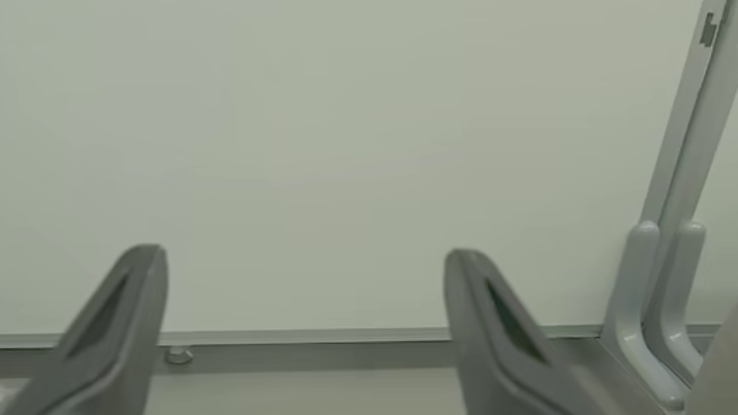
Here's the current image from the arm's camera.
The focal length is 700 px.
The picture puts the surface at (141, 211) at a depth of 76 centimeters.
Of the two, the surface at (683, 388) and the surface at (2, 23), the farther is the surface at (683, 388).
The surface at (733, 193) appears at a camera distance of 93 centimeters.
The depth of the surface at (662, 142) is 88 centimeters.
The surface at (439, 172) is at a depth of 83 centimeters.
The surface at (355, 39) lies at roughly 74 centimeters from the camera.
